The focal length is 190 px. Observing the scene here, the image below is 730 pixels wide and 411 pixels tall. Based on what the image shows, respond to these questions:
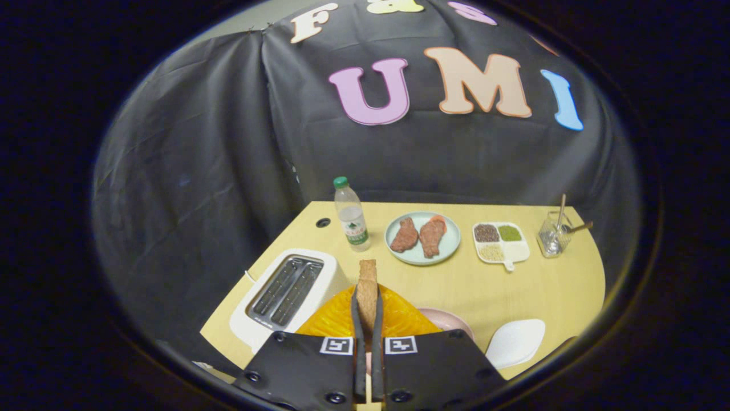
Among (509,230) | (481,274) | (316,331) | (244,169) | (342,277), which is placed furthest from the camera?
(244,169)

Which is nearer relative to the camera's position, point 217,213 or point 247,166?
point 217,213

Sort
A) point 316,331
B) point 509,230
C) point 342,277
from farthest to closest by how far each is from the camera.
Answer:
point 509,230 → point 342,277 → point 316,331

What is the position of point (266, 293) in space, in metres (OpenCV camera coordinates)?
(-0.156, 0.140, 0.224)

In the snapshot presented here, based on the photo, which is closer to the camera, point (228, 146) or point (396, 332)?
point (396, 332)

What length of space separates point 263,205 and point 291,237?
27.9 centimetres

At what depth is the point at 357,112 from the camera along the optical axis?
597mm

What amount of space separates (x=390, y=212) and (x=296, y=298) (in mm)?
471

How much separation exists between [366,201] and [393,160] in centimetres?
25.0

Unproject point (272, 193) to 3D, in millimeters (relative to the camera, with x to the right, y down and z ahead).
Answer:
(-428, -98, 742)

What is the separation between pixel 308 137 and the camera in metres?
0.71

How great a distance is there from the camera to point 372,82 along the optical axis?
503 mm

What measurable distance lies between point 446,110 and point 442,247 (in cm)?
49.7

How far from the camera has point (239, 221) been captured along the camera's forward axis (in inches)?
24.47

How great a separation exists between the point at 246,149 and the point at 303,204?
42.9cm

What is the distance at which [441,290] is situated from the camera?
35.6 cm

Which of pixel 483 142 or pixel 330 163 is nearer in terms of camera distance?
pixel 483 142

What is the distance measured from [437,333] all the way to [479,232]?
48.1cm

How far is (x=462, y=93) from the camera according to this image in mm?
427

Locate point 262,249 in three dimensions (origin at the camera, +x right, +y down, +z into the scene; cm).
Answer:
(-48.4, 18.9, 73.0)

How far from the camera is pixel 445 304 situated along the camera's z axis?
1.062 feet

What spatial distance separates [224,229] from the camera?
22.26 inches

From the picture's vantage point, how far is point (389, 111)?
22.13 inches
